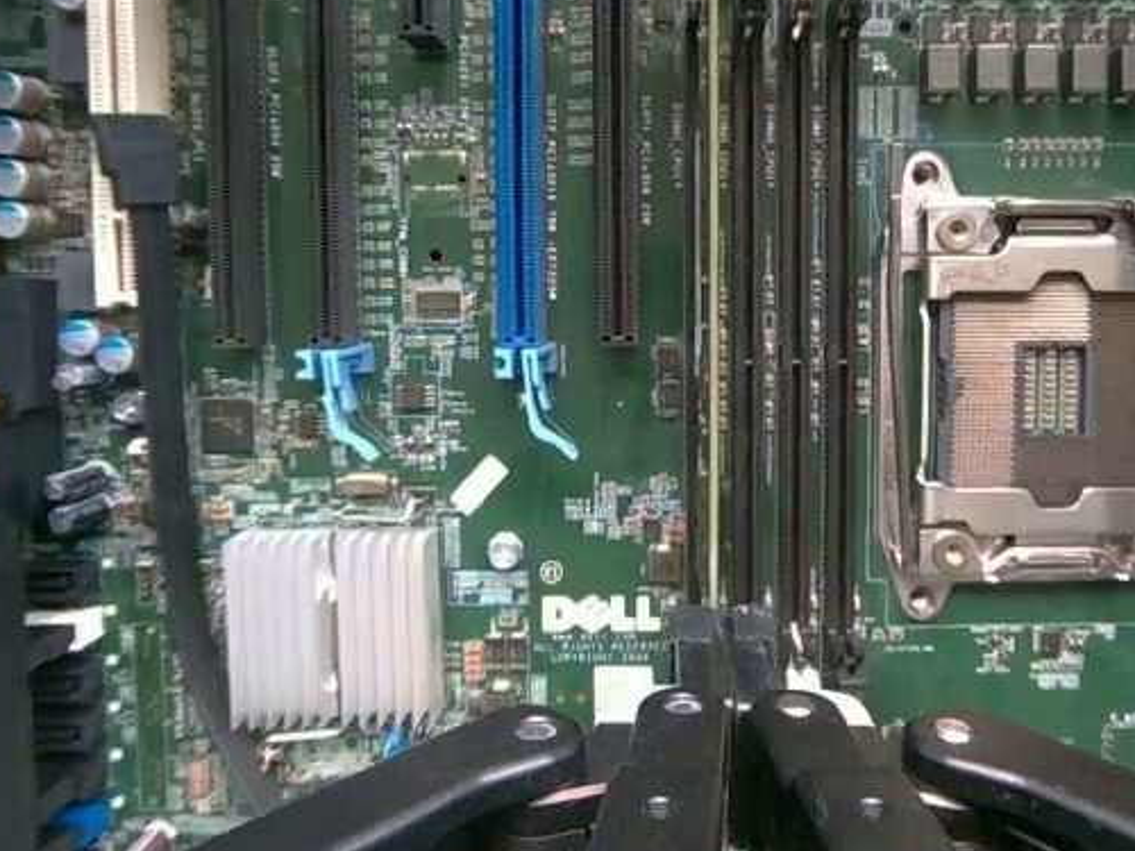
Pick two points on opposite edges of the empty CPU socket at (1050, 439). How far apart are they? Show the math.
Physical size ≈ 8.4 cm
Edges: (1048, 199), (1052, 583)
Size in pixels = √((1052 - 1048)² + (583 - 199)²) = 384 px
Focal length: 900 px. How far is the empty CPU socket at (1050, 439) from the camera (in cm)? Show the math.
Depth = focal length · physical size / size in pixels = 900 · 8.4 / 384 = 19.7 cm
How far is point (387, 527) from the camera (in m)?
0.199
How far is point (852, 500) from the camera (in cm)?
19.7
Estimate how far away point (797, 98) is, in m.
0.194
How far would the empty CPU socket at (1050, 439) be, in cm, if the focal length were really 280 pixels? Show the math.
Depth = focal length · physical size / size in pixels = 280 · 8.4 / 384 = 6.1 cm
